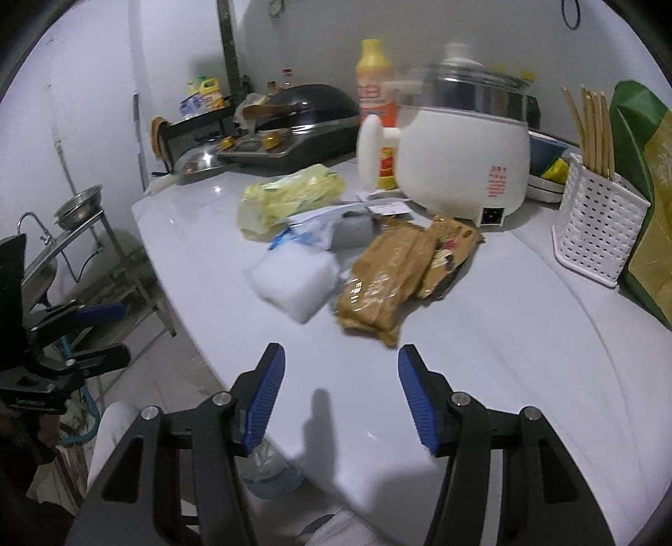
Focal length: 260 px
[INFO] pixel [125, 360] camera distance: 12.4 centimeters
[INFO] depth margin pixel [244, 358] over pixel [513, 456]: 12.9 centimeters
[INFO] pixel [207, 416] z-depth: 6.4 centimeters
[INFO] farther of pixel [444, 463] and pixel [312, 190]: Pixel [312, 190]
